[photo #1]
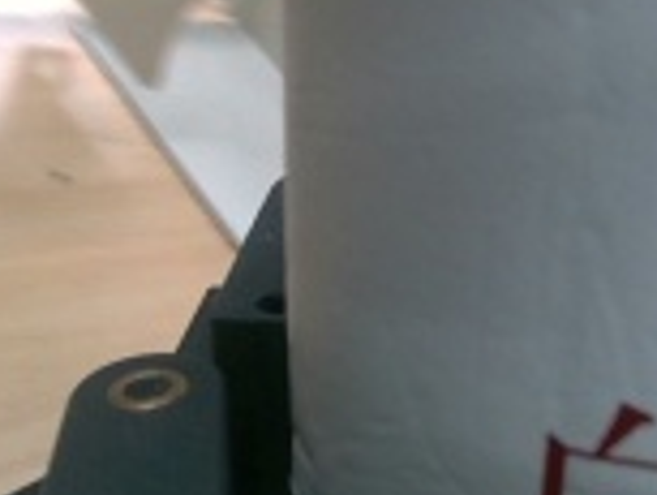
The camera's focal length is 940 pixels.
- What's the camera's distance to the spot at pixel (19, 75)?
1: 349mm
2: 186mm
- 1
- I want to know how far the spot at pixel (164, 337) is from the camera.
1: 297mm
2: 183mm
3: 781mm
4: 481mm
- 1
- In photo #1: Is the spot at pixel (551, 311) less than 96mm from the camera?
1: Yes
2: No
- 1
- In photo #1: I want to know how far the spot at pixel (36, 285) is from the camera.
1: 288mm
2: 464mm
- 1
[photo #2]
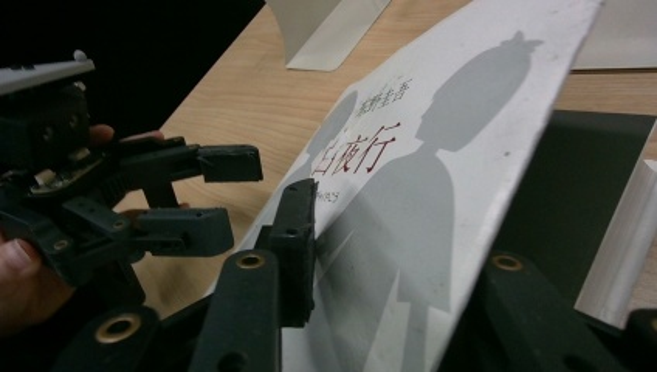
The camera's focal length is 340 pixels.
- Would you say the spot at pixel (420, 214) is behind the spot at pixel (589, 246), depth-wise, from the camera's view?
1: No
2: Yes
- 1
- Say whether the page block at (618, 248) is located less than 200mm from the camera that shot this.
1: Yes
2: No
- 1
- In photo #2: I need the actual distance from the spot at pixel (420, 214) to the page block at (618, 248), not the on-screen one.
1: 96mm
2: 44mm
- 1
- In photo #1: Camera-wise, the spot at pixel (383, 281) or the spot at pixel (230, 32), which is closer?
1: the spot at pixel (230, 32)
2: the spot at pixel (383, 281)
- 2
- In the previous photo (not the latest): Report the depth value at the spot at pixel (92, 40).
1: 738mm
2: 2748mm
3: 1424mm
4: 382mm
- 4
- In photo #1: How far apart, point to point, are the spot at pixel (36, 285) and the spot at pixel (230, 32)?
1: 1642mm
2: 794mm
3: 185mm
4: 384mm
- 3
